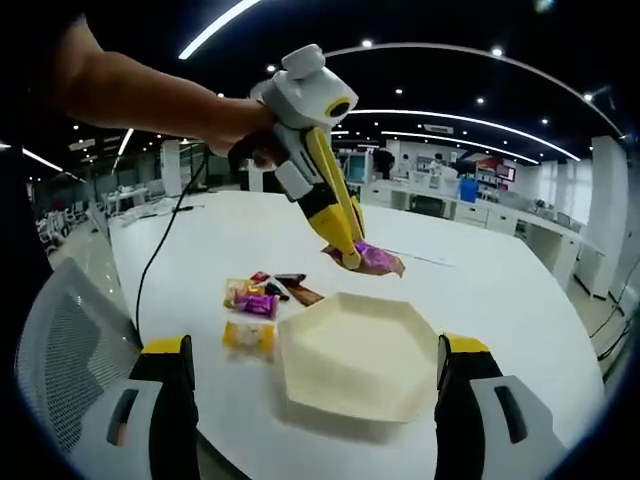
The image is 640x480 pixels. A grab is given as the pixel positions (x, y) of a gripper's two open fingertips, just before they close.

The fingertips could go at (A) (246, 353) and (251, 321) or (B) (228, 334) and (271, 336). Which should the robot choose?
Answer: A

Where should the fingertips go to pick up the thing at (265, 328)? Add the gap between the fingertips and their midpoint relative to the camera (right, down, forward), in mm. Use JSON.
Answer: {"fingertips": [[245, 352], [252, 321]], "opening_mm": 63, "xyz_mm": [-92, 126, 264]}

